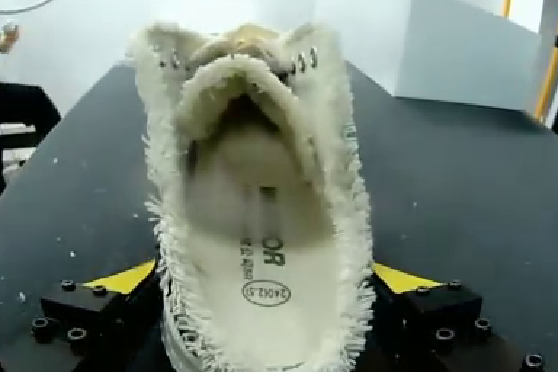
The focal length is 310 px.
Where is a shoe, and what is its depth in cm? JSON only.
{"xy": [260, 204], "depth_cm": 13.6}
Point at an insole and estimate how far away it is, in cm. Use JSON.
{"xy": [260, 236], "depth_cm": 12.2}
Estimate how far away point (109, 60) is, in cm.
139.4
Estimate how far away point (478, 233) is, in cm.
16.0
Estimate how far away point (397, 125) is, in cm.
28.3
